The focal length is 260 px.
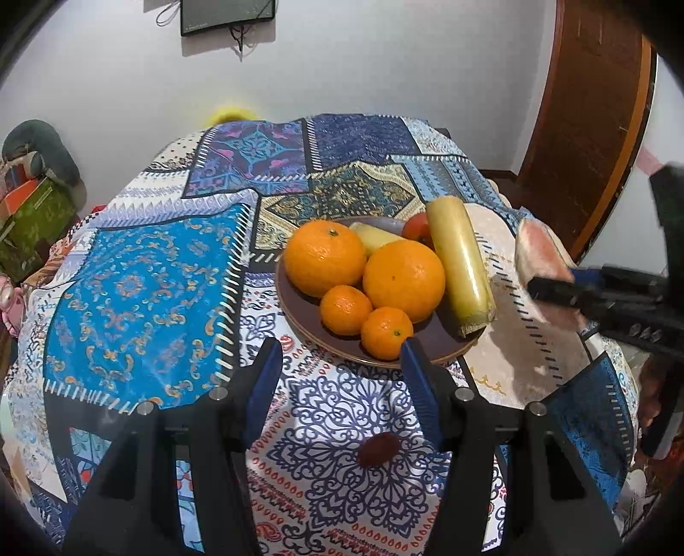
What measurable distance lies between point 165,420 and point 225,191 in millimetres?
335

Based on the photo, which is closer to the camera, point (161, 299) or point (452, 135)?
point (161, 299)

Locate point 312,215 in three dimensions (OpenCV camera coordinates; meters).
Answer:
(-0.039, -0.077, 0.332)

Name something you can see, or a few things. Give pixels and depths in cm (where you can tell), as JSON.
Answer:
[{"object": "small dark date", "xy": [378, 448], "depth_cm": 13.5}, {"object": "long yellow-green fruit", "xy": [460, 265], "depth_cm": 18.1}, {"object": "brown plate", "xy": [308, 319], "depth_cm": 19.3}, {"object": "wooden door", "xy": [589, 107]}, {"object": "red fruit", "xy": [417, 226], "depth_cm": 24.4}, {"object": "table", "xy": [141, 299], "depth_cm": 19.6}]

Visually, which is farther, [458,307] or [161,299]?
[161,299]

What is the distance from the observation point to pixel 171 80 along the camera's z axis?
71.1 cm

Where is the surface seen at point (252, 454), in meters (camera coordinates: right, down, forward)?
(-0.057, 0.112, 0.131)

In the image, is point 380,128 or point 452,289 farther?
point 380,128

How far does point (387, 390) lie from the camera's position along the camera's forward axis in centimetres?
17.3

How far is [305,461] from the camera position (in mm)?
138

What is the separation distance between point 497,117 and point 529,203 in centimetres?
71.5

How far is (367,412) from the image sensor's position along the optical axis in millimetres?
163

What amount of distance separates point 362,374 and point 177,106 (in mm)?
1283

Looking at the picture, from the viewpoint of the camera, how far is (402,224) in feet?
0.958

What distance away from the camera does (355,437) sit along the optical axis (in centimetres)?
15.1

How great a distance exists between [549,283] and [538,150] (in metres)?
2.107

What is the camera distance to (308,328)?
0.183 metres

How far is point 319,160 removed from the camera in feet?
1.383
